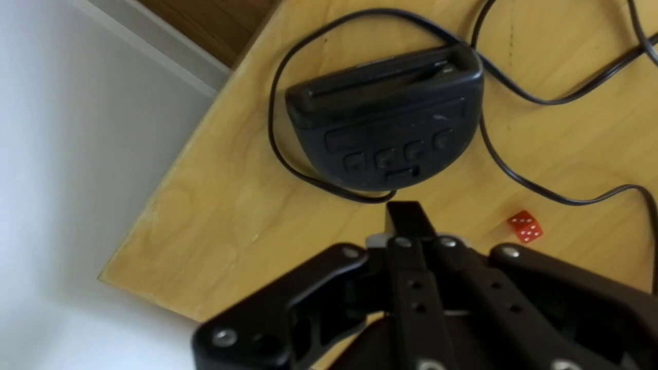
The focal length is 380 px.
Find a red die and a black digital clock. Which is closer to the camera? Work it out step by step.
Red die: at (526, 226), depth ≈ 25.8 cm
Black digital clock: at (385, 115), depth ≈ 18.1 cm
Comparison: 18.1 < 25.8
Closer: black digital clock
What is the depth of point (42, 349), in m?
0.268
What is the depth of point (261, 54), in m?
0.200
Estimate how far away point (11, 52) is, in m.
0.460
